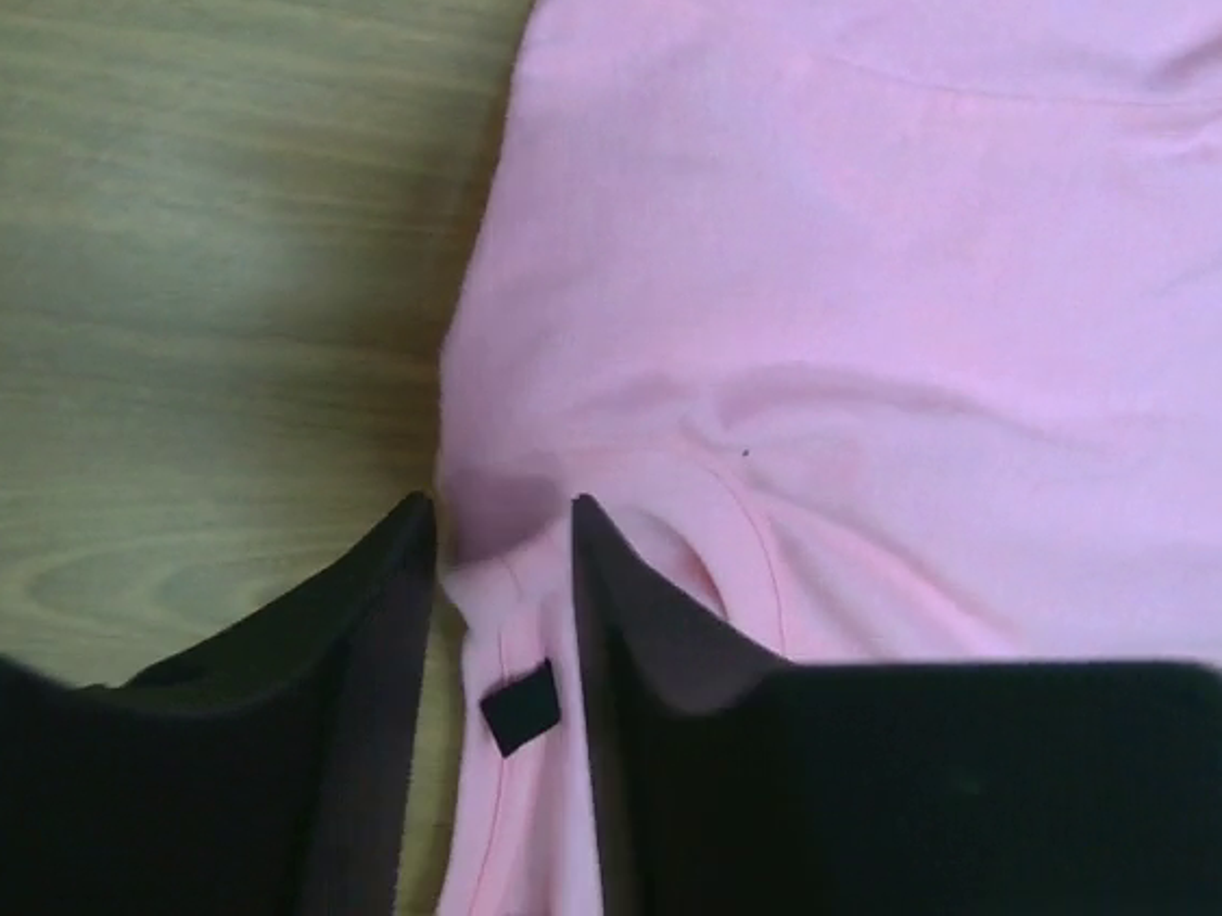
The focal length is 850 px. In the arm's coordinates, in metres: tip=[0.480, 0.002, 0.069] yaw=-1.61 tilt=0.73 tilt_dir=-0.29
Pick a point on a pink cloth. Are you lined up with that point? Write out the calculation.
Pink cloth: pixel (843, 287)
Where the gripper would land if it went straight down: (466, 445)
Gap right in the picture ≈ 0.087 m
Gap up in the picture ≈ 0.034 m
Picture right, in the arm's axes = (cos(yaw), sin(yaw)) = (cos(-1.61), sin(-1.61)) = (-0.039, -0.999)
Picture up, in the arm's axes = (-sin(yaw), cos(yaw)) = (0.999, -0.039)
Move = gap right × picture right + gap up × picture up = 0.087 × (-0.039, -0.999) + 0.034 × (0.999, -0.039) = (0.031, -0.088) m
Goal = tip + move = (0.480, 0.002) + (0.031, -0.088) = (0.511, -0.086) m
Length of the move = √(0.031² + (-0.088)²) = 0.093 m
Lined up (within 0.02 m)? 0.093 ≥ 0.02, so no
